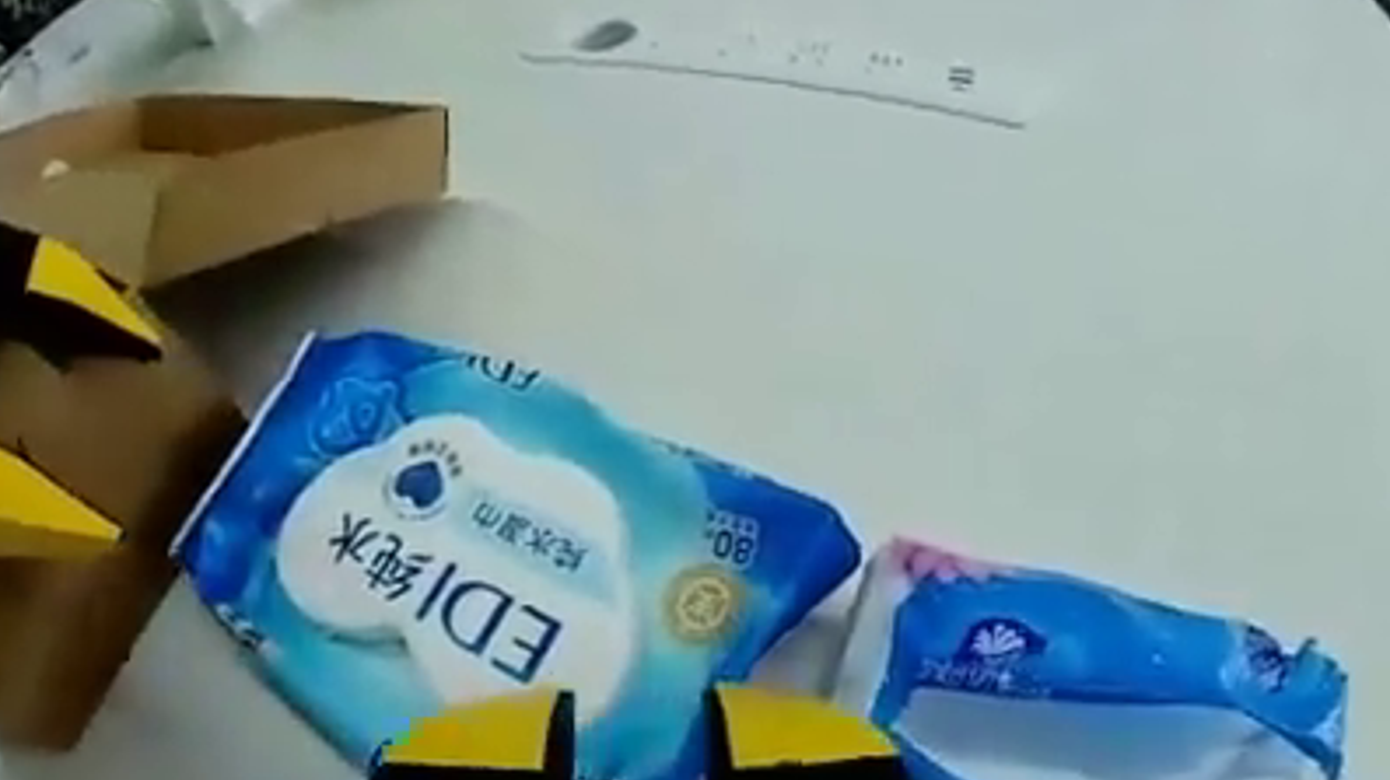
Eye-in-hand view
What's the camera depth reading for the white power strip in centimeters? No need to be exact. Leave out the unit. 34
